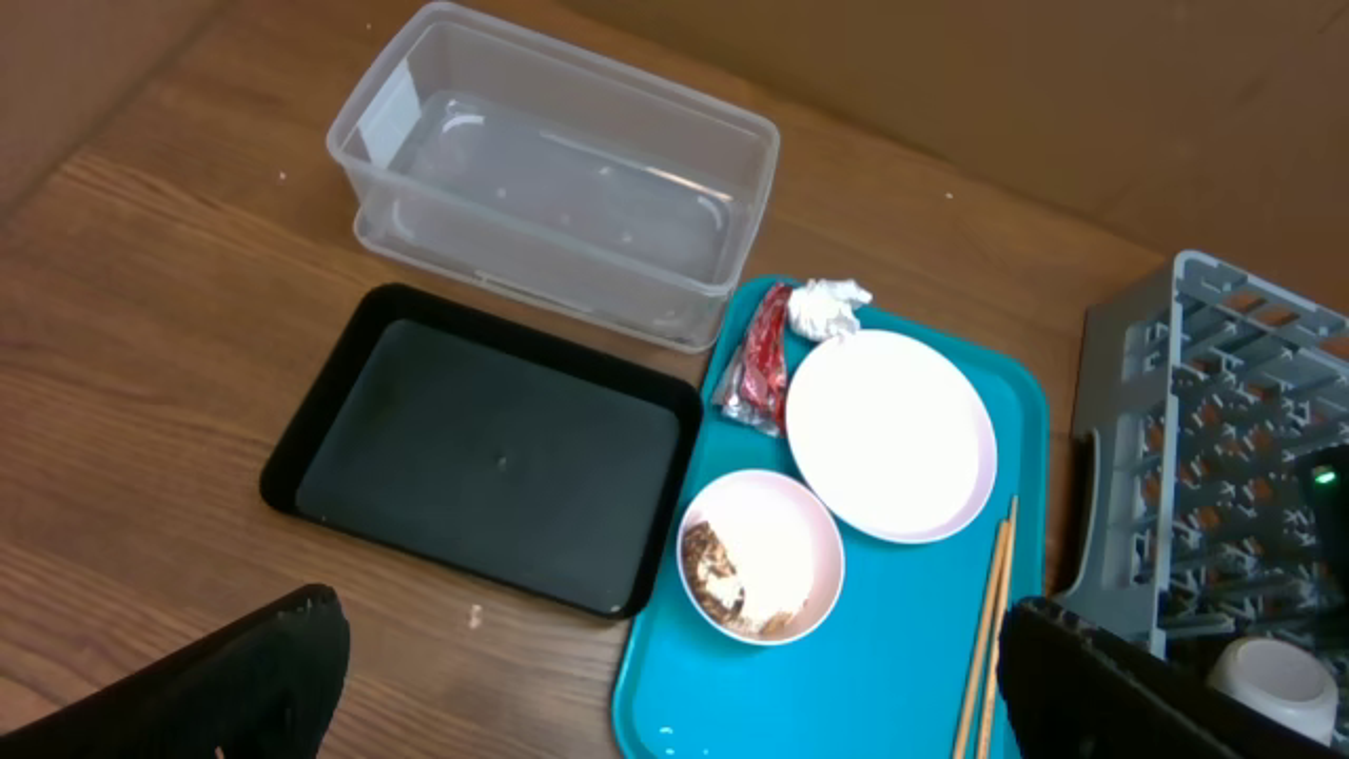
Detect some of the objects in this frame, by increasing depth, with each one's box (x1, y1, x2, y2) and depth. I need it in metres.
- white cup: [1208, 637, 1338, 744], 0.440 m
- blue tray: [611, 278, 1048, 759], 0.505 m
- pink bowl: [677, 470, 845, 645], 0.510 m
- black tray: [259, 285, 702, 618], 0.518 m
- red plastic wrapper: [712, 283, 793, 436], 0.551 m
- white plate: [786, 331, 997, 544], 0.583 m
- crumpled white paper: [788, 280, 873, 342], 0.590 m
- clear plastic container: [327, 2, 780, 352], 0.629 m
- gray dish rack: [1058, 251, 1349, 658], 0.651 m

